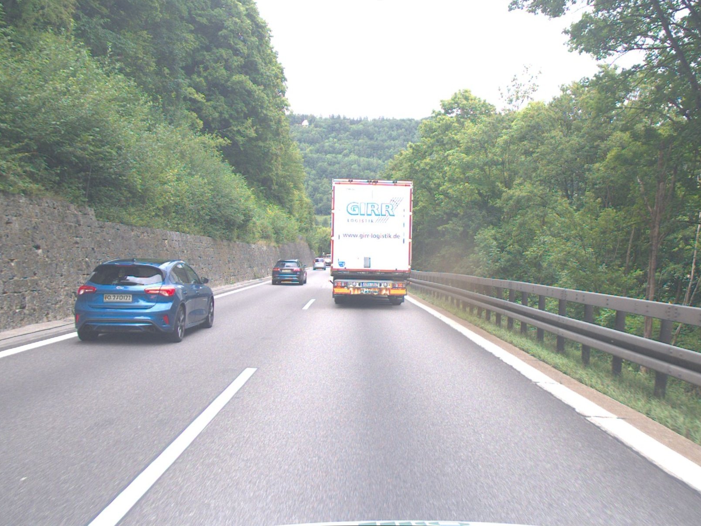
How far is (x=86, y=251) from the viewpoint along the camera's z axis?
18372 millimetres

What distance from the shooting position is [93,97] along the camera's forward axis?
18.6m

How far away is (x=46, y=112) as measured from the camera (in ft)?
56.4

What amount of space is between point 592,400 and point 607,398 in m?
0.40

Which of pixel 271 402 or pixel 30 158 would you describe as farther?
pixel 30 158

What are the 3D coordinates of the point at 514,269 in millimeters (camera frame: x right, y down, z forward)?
(11218, 449, 47922)

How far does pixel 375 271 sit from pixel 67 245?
882 cm

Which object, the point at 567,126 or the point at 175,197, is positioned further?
the point at 567,126

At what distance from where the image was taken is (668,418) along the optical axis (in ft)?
23.1

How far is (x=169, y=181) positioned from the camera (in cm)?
2769

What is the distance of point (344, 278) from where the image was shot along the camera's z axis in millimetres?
22885

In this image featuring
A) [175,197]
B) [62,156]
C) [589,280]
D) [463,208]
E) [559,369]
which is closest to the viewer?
[559,369]

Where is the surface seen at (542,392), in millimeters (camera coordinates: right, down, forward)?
(2336, 1498, 8530)

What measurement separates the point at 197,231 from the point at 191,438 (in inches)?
1084

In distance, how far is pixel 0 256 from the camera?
13820mm

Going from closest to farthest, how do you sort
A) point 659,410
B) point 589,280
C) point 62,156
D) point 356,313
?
point 659,410
point 62,156
point 356,313
point 589,280

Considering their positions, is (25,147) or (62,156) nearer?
(25,147)

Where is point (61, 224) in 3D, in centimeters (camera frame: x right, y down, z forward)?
(-691, -89, 1723)

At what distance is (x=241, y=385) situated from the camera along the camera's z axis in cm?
879

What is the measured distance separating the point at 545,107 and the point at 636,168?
87.5 ft

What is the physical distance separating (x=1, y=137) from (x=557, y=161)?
3112 cm

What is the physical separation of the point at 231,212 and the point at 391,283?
17.1m

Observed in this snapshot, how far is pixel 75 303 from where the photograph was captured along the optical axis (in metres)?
11.2
